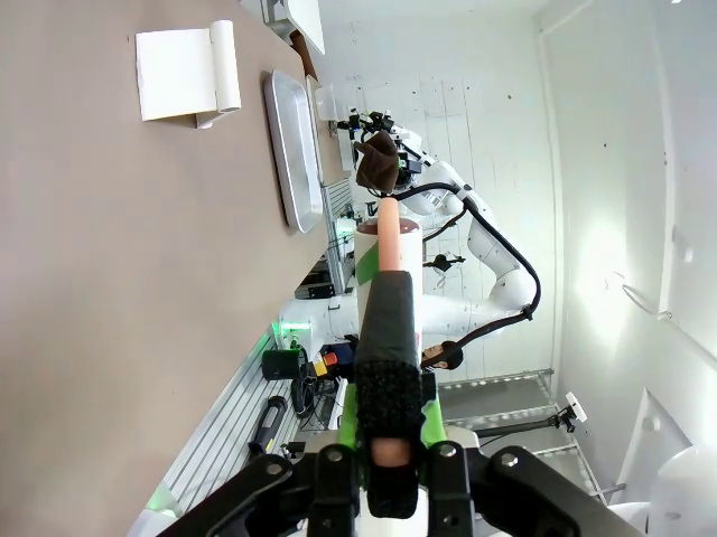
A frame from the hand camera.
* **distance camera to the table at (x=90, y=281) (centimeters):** 28.1
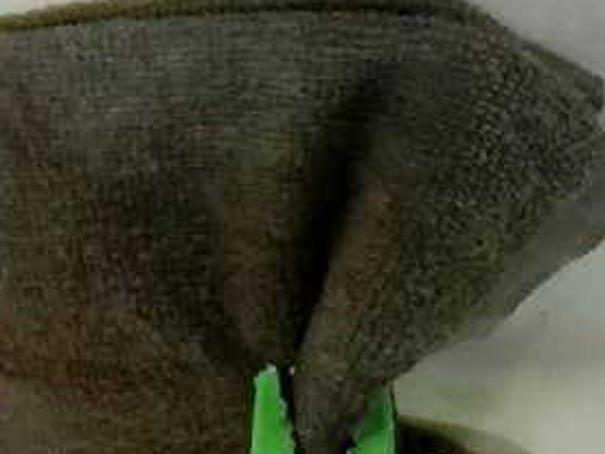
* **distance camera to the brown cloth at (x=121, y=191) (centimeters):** 13.5
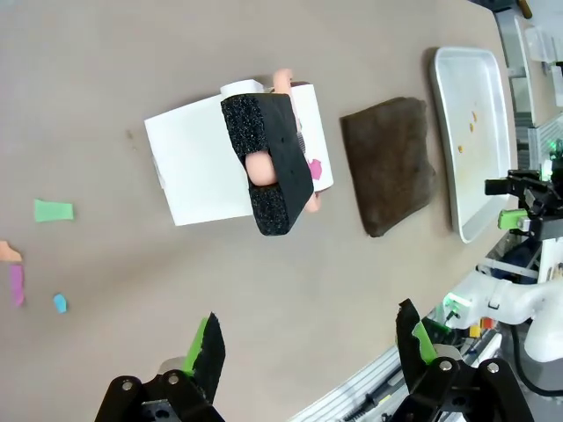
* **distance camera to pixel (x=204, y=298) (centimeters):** 31.8
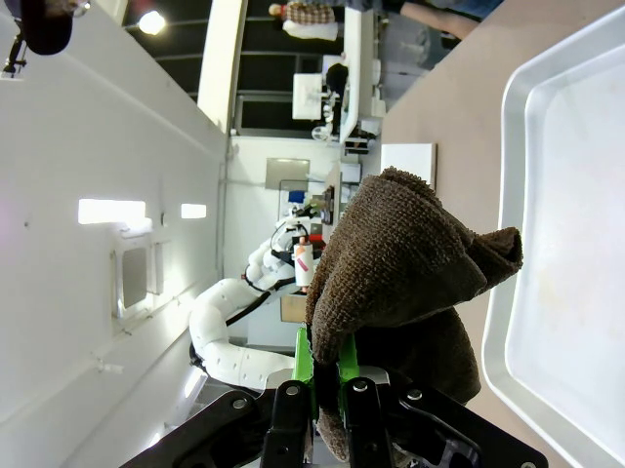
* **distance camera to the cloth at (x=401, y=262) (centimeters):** 11.2
